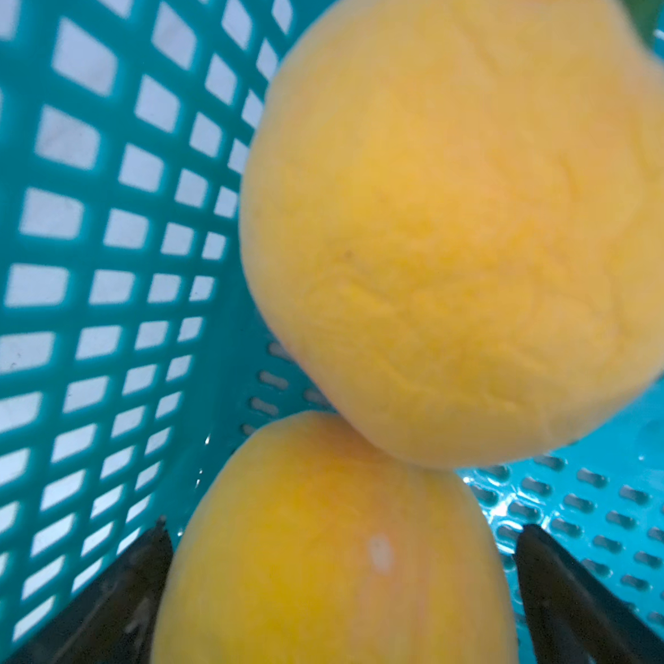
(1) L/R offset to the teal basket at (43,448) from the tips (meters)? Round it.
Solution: Left 0.05 m
